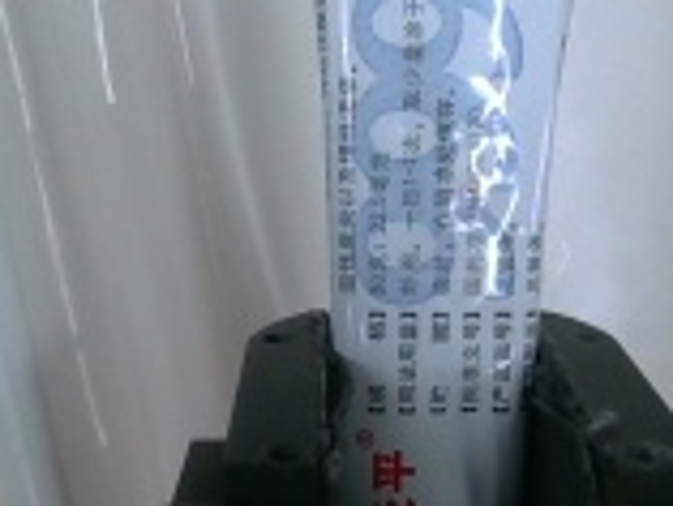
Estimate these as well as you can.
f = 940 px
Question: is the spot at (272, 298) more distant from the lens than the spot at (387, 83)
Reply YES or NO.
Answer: YES

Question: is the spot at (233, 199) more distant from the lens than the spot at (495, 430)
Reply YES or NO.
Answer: YES

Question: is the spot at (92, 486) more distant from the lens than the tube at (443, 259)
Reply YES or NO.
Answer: YES

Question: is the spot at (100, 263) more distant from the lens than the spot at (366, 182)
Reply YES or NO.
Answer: YES

